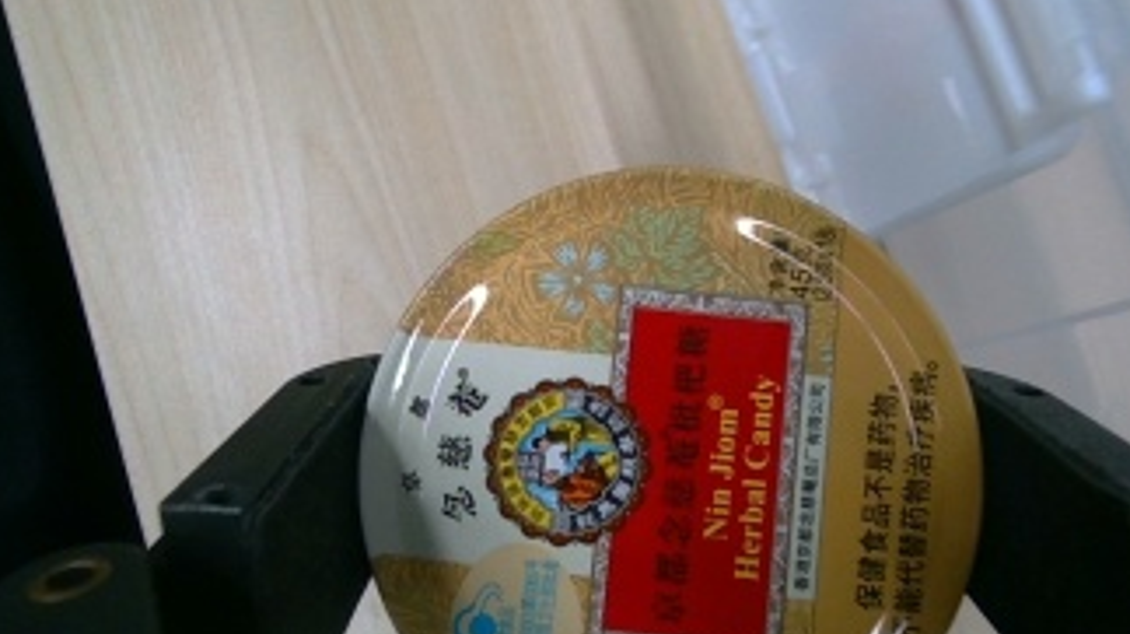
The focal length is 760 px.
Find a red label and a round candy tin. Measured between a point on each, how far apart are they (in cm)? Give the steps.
Red label: pixel (690, 583), depth ≈ 8.0 cm
Round candy tin: pixel (669, 478), depth ≈ 8.0 cm
Offset in the image plane ≈ 1.1 cm
Depth offset = 8.0 − 8.0 = 0.0 cm
Straight-line distance = √(offset in the image plane² + depth offset²) = √(1.1² + 0.0²) = 1.1 cm
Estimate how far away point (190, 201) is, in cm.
20.4
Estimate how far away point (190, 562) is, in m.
0.065
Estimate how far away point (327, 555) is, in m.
0.079
